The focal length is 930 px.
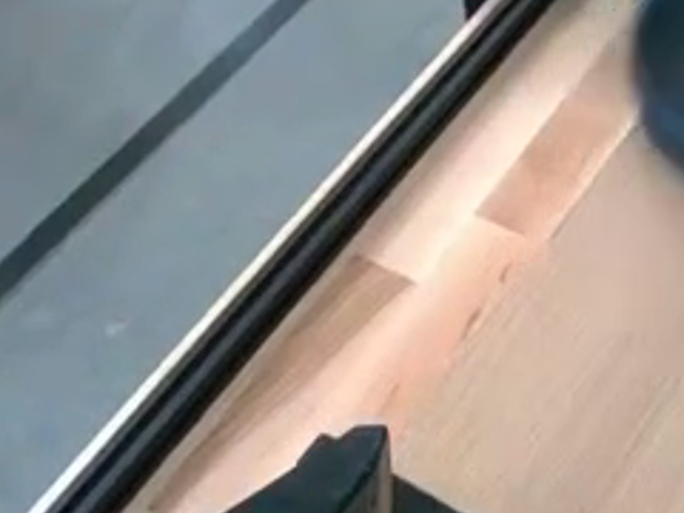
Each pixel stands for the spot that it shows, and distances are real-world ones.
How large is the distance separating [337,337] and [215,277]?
125.8 cm

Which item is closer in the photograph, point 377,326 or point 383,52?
point 377,326

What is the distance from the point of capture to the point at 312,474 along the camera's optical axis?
0.091 meters

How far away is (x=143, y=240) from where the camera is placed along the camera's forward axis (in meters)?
1.838

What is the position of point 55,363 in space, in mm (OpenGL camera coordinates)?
(-489, -189, -1695)

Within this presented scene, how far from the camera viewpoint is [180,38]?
2232mm

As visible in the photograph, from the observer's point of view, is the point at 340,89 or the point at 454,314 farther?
the point at 340,89

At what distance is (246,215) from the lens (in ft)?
5.965

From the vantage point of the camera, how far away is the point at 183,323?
1.676 metres

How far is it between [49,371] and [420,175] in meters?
1.279

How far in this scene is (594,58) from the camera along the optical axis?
1.922ft

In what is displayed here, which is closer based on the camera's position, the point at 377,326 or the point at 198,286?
the point at 377,326

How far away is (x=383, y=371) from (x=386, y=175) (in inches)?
5.16

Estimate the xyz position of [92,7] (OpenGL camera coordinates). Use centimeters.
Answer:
(-59.1, 60.2, -239.3)

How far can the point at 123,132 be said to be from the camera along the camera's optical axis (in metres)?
2.064

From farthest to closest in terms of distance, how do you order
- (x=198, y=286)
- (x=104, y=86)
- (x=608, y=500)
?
(x=104, y=86), (x=198, y=286), (x=608, y=500)

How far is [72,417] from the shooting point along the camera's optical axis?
1.610 metres

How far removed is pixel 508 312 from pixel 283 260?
23.3 centimetres

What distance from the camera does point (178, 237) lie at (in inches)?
71.73

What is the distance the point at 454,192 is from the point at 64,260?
143.9 cm

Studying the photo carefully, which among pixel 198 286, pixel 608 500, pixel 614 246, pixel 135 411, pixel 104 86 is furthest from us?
pixel 104 86

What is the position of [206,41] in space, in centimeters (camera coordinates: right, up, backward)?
(-29.7, 48.7, -220.3)

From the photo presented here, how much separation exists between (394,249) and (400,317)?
47 mm
